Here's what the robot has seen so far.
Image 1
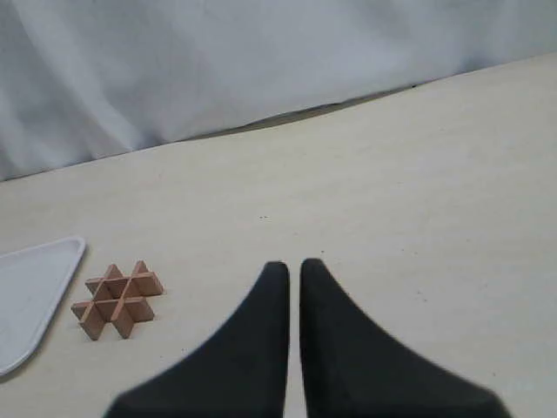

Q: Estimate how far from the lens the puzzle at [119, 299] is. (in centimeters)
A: 43.3 cm from the camera.
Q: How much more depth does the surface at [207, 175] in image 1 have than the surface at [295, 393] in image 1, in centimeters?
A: 30.7 cm, approximately.
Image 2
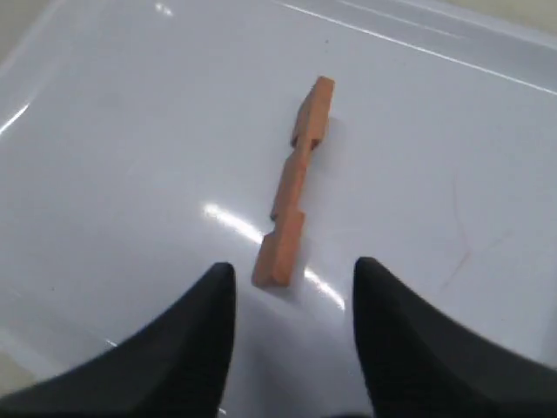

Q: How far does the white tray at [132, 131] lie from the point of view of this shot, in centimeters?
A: 18.6 cm.
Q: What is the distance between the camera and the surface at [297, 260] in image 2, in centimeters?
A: Its depth is about 15.8 cm.
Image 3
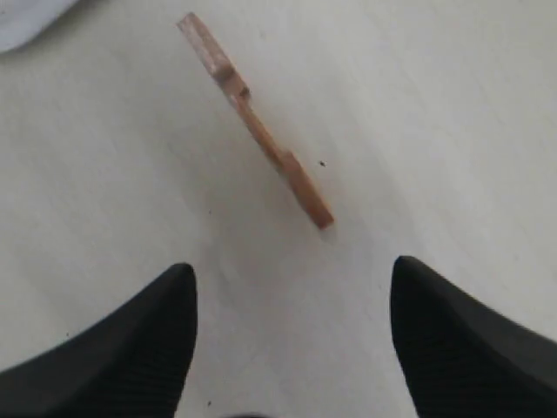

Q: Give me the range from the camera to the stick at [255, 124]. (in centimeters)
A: I'd say 15.6 cm.
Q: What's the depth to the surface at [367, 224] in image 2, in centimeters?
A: Its depth is about 16.0 cm.
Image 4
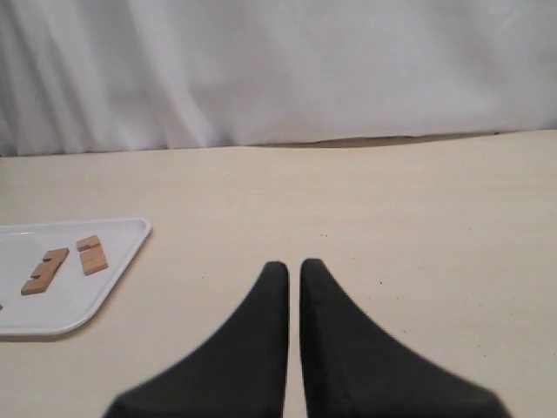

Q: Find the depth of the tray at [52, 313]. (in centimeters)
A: 43.9 cm.
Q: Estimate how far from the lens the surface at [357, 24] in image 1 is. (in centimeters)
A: About 62.8 cm.
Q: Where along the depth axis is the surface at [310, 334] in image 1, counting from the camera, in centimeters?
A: About 9.0 cm from the camera.
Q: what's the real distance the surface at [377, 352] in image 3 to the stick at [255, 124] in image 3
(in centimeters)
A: It comes to 10.1 cm.
